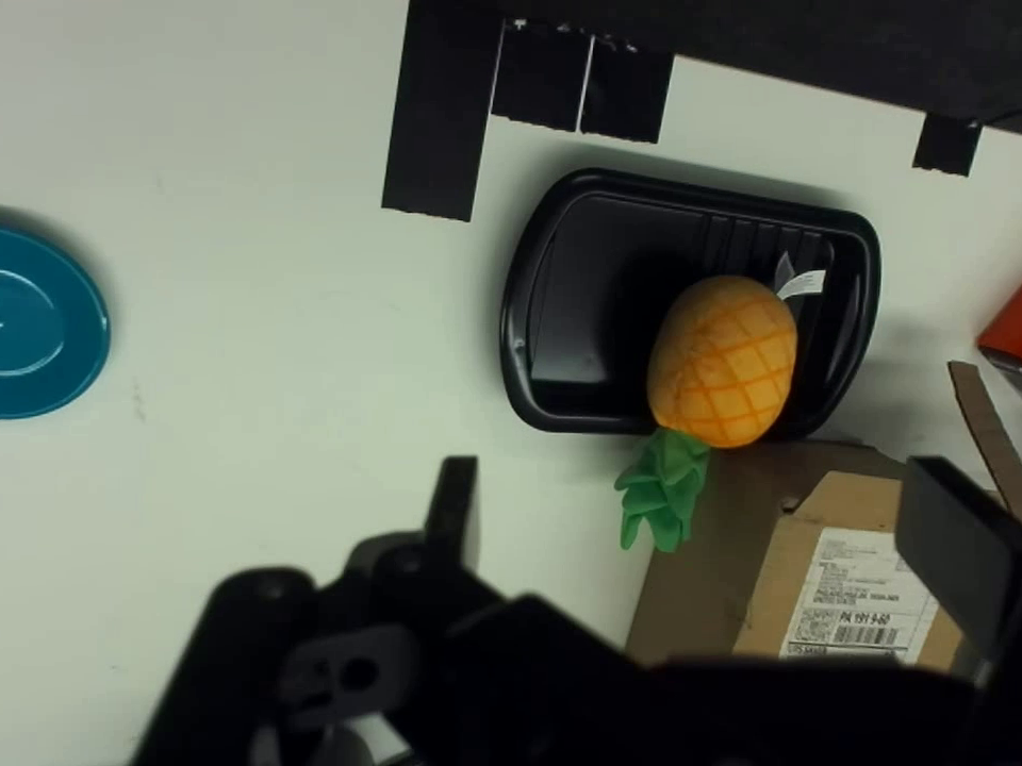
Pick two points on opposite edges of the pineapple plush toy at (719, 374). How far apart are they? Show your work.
Physical size ≈ 17.1 cm
Endpoints: (671, 550), (746, 277)
Apparent size = sqrt((746 - 671)^2 + (550 - 277)^2) = 283 px
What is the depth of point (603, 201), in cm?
45.2
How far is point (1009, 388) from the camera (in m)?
0.614
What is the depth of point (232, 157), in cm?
39.0
